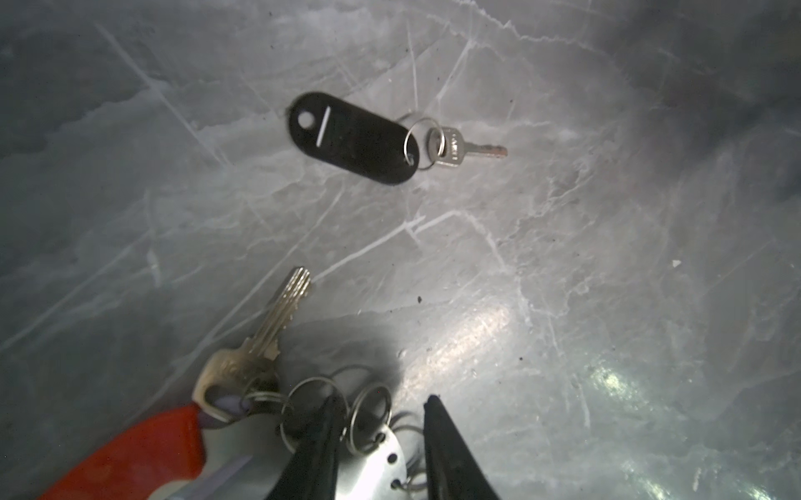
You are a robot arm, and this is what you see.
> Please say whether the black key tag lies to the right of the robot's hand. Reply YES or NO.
NO
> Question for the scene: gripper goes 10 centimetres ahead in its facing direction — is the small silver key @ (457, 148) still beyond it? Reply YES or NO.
NO
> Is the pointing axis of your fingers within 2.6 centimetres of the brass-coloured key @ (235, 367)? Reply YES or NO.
NO
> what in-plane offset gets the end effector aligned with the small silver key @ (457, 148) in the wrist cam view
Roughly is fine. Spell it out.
Right three centimetres / up seven centimetres
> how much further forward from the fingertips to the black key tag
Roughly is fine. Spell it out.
Five centimetres
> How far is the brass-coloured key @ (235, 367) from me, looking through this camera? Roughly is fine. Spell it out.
Ten centimetres
